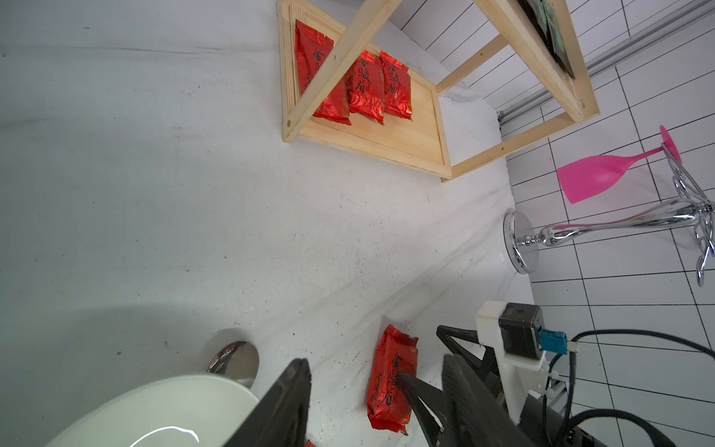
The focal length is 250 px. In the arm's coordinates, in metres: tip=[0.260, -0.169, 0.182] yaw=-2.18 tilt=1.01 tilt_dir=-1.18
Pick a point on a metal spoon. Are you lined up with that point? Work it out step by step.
Metal spoon: pixel (234, 362)
Spot straight below the gripper: (247, 339)
Offset right in the image ≈ -0.010 m
Offset up in the image ≈ -0.014 m
Image right, in the arm's axes = (cos(yaw), sin(yaw)) = (cos(-2.18), sin(-2.18)) = (-0.572, -0.820)
Image up, in the arm's axes = (-sin(yaw), cos(yaw)) = (0.820, -0.572)
Move = offset right × image right + offset up × image up = -0.010 × (-0.572, -0.820) + (-0.014) × (0.820, -0.572) = (-0.006, 0.016) m
New position = tip + move = (0.260, -0.169) + (-0.006, 0.016) = (0.254, -0.153) m
Length of the move = √((-0.006)² + 0.016²) = 0.017 m
Lined up (within 0.02 m)? 0.017 < 0.02, so yes
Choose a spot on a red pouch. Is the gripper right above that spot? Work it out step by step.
Red pouch: pixel (396, 354)
Spot straight below the gripper: (247, 339)
Offset right in the image ≈ 0.160 m
Offset up in the image ≈ -0.023 m
Image right, in the arm's axes = (cos(yaw), sin(yaw)) = (cos(-2.18), sin(-2.18)) = (-0.572, -0.820)
Image up, in the arm's axes = (-sin(yaw), cos(yaw)) = (0.820, -0.572)
Move = offset right × image right + offset up × image up = 0.160 × (-0.572, -0.820) + (-0.023) × (0.820, -0.572) = (-0.110, -0.118) m
New position = tip + move = (0.260, -0.169) + (-0.110, -0.118) = (0.150, -0.287) m
Length of the move = √((-0.110)² + (-0.118)²) = 0.161 m
Lined up (within 0.02 m)? 0.161 ≥ 0.02, so no
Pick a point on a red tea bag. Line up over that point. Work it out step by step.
Red tea bag: pixel (398, 81)
Spot straight below the gripper: (247, 339)
Offset right in the image ≈ 0.152 m
Offset up in the image ≈ 0.323 m
Image right, in the arm's axes = (cos(yaw), sin(yaw)) = (cos(-2.18), sin(-2.18)) = (-0.572, -0.820)
Image up, in the arm's axes = (-sin(yaw), cos(yaw)) = (0.820, -0.572)
Move = offset right × image right + offset up × image up = 0.152 × (-0.572, -0.820) + 0.323 × (0.820, -0.572) = (0.178, -0.309) m
New position = tip + move = (0.260, -0.169) + (0.178, -0.309) = (0.438, -0.478) m
Length of the move = √(0.178² + (-0.309)²) = 0.357 m
Lined up before moving (within 0.02 m)? 0.357 ≥ 0.02, so no
